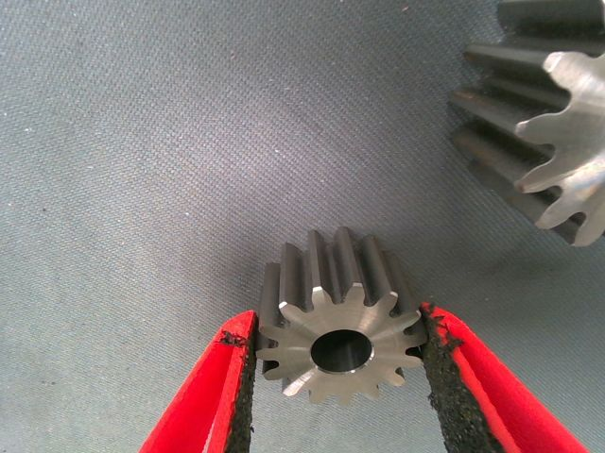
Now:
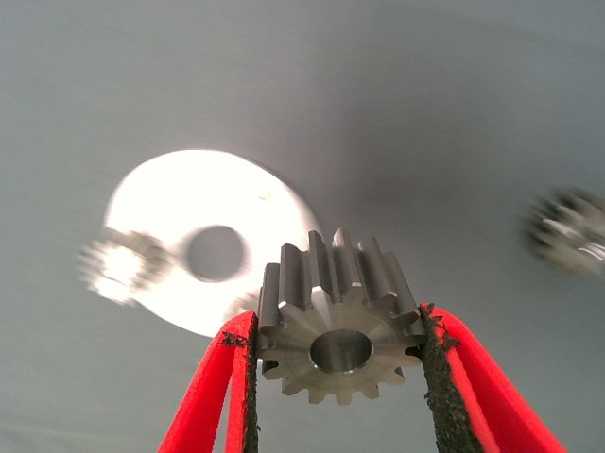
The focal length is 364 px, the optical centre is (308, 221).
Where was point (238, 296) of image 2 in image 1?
out of view
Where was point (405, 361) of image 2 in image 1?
on the gripper
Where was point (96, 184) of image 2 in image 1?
out of view
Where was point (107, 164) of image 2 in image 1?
out of view
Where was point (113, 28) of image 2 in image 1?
out of view
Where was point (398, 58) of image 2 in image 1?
out of view
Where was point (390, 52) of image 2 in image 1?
out of view
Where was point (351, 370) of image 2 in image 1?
moved
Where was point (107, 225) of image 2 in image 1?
out of view
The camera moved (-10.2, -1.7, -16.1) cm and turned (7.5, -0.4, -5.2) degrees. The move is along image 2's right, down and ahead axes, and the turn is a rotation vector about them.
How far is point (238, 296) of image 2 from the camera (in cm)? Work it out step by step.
Same point in image 1: out of view, so can't triangulate
Depth by eye ≈ 25.5 cm
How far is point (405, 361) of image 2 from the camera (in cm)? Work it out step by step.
Same point in image 1: it moves with the camera, so can't triangulate
Depth by eye ≈ 9.1 cm
